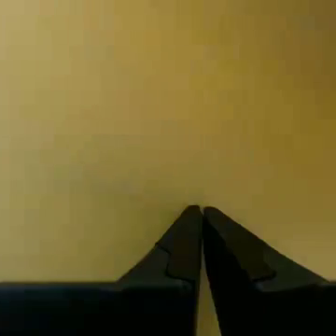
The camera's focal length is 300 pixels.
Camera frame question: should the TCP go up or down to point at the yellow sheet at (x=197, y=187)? up
